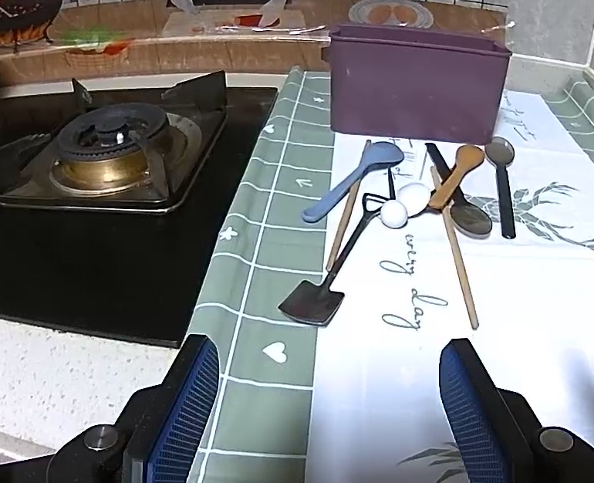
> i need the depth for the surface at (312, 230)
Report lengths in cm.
37.2 cm.
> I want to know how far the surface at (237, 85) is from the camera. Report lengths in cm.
62.3 cm.
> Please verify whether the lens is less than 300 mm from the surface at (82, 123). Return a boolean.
False
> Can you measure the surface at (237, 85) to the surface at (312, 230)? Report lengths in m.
0.337 m.
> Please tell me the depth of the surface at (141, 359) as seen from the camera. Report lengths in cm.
27.3 cm.
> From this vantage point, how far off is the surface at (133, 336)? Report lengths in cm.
28.5 cm.
